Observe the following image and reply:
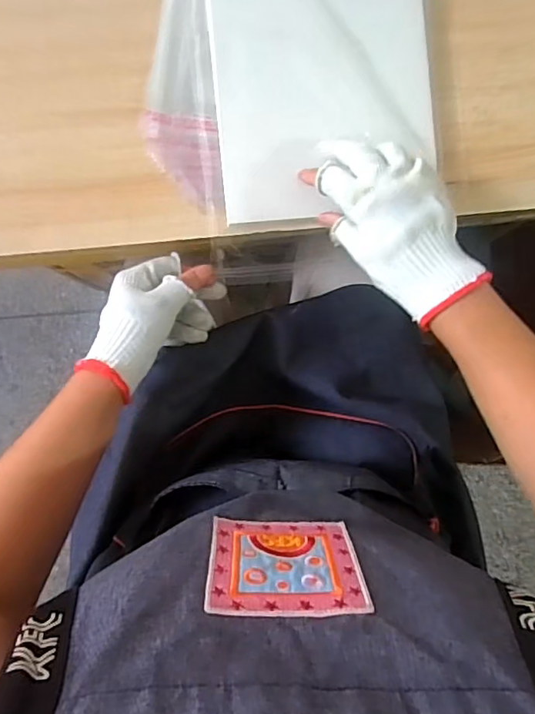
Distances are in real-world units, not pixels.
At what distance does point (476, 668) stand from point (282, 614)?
8.6 cm

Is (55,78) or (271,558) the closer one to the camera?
(271,558)

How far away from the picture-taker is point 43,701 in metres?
0.211

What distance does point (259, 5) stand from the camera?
0.446 metres

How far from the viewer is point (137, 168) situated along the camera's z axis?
0.459 metres

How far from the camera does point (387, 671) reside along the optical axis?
0.753 ft

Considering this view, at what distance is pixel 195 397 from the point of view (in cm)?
50.3

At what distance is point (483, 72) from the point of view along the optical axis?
47.2 centimetres

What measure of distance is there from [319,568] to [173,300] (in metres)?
0.245

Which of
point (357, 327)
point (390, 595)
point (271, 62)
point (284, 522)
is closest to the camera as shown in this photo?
point (390, 595)

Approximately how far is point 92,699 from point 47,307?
1.180 meters

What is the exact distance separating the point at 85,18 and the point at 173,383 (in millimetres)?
338

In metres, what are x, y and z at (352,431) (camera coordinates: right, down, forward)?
(0.081, 0.071, 0.510)

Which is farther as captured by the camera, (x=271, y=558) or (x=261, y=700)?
(x=271, y=558)

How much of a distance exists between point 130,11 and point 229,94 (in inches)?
4.71

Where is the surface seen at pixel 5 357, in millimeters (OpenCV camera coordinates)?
(-635, -1, 1260)

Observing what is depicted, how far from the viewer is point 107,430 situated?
1.375ft

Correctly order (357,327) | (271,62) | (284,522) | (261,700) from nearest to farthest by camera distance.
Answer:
(261,700) → (284,522) → (271,62) → (357,327)

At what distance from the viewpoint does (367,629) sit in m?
0.248

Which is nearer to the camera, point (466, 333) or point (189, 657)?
point (189, 657)

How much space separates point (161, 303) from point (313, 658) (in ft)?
0.926

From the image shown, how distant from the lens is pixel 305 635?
24.6 centimetres

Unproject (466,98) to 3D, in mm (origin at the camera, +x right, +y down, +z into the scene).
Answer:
(177, -231, 471)
